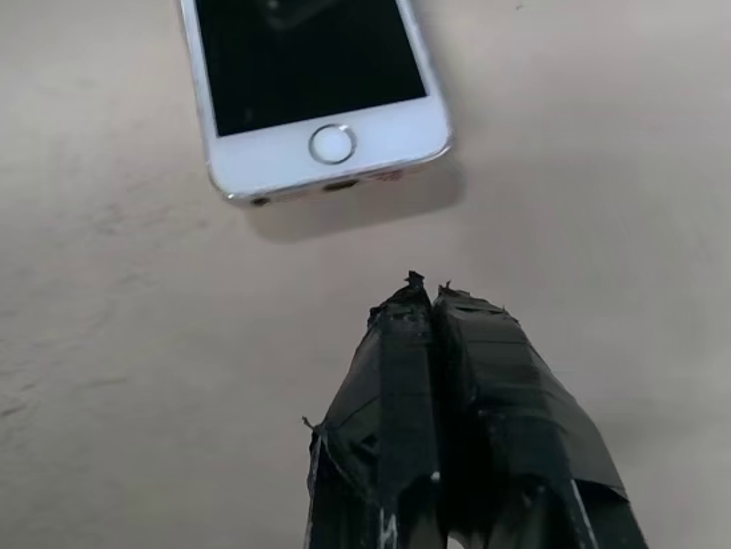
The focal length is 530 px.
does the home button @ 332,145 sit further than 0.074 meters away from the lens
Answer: Yes
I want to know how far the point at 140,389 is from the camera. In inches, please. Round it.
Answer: 5 inches
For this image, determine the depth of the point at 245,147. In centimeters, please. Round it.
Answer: 12 centimeters
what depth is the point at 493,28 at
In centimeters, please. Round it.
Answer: 13 centimeters
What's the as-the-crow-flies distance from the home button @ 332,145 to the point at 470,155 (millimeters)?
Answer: 34 millimeters
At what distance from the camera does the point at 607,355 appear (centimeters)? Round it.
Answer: 11 centimeters
